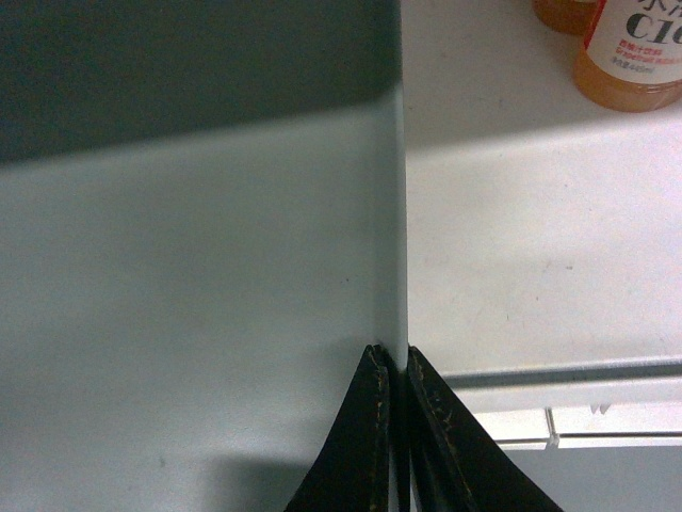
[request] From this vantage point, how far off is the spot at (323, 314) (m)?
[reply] 0.111 m
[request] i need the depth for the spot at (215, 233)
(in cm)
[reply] 12.4 cm
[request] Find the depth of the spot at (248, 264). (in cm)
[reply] 11.9 cm
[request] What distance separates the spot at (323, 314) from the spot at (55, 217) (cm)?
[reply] 9.7 cm
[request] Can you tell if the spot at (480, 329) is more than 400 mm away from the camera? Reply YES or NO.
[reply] NO
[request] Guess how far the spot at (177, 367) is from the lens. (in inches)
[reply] 4.5 in
